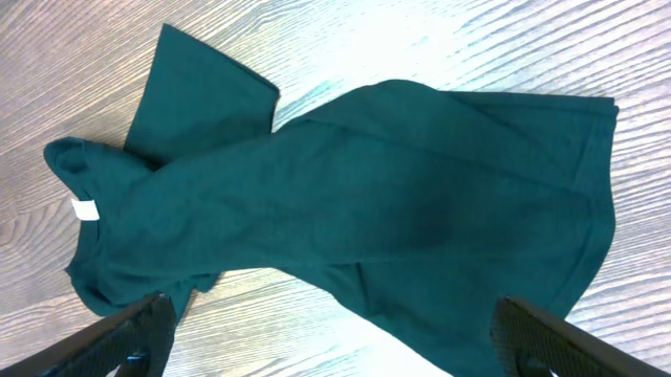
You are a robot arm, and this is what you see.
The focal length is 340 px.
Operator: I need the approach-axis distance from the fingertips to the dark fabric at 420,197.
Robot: About 24.0 cm
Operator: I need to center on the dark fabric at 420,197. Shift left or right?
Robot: Right
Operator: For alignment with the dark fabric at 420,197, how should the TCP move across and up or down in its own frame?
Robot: 8.8 cm to the right / 8.2 cm down
